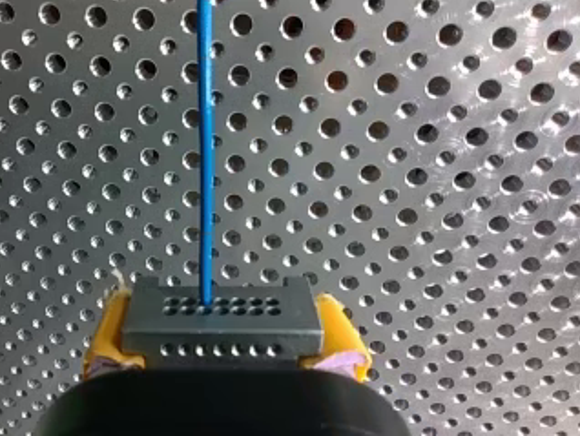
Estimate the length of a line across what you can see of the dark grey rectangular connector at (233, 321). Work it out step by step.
Actual size ~ 4.0 cm
Endpoints: (124, 321), (320, 321)
Size in the image = 320 - 124 = 196 px
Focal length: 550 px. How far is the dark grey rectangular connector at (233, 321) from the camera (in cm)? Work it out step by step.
Distance = focal length * actual size / size in the image = 550 * 4.0 / 196 = 11.2 cm
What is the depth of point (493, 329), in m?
0.280
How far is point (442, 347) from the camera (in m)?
0.290
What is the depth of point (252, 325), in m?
0.111
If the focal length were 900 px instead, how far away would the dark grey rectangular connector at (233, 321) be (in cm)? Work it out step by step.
Distance = focal length * actual size / size in the image = 900 * 4.0 / 196 = 18.4 cm
